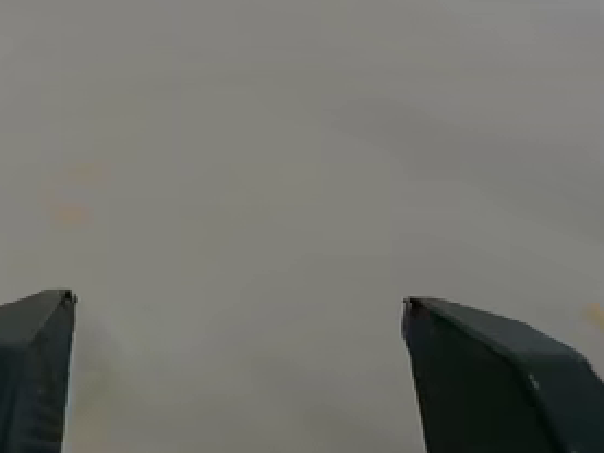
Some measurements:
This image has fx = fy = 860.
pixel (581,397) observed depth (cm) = 7.4
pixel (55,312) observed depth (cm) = 8.5
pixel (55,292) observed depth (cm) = 9.1
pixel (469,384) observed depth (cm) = 8.5
